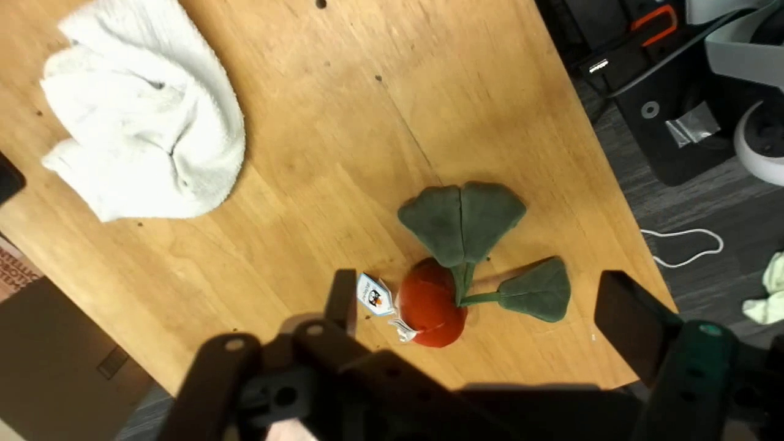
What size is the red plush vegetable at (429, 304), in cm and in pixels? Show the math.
Real span ≈ 8.2 cm
Edges: (412, 267), (448, 345)
Span in pixels = sqrt((448 - 412)^2 + (345 - 267)^2) = 86 px
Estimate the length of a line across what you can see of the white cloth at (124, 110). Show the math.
Real span ≈ 16.3 cm
Edges: (53, 112), (240, 107)
Span in pixels = sqrt((240 - 53)^2 + (112 - 107)^2) = 187 px
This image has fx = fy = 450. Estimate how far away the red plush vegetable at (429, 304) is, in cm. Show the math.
Depth = focal length * real span / span in pixels = 450 * 8.2 / 86 = 42.9 cm
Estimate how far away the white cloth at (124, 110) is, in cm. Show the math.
Depth = focal length * real span / span in pixels = 450 * 16.3 / 187 = 39.2 cm
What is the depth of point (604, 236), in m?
0.445
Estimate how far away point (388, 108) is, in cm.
41.1
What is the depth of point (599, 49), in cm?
47.7
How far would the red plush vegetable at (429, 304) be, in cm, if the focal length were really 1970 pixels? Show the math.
Depth = focal length * real span / span in pixels = 1970 * 8.2 / 86 = 187.8 cm
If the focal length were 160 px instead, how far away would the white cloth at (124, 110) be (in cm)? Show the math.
Depth = focal length * real span / span in pixels = 160 * 16.3 / 187 = 13.9 cm
